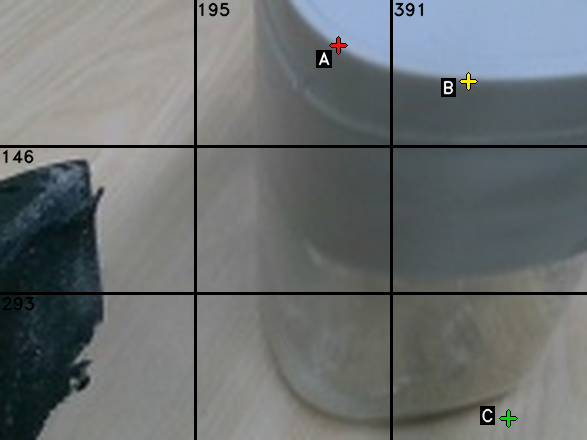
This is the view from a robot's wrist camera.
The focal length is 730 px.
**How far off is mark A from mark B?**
1.8 centimeters

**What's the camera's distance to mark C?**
18.5 centimeters

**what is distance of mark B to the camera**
9.4 centimeters

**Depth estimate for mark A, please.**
9.7 centimeters

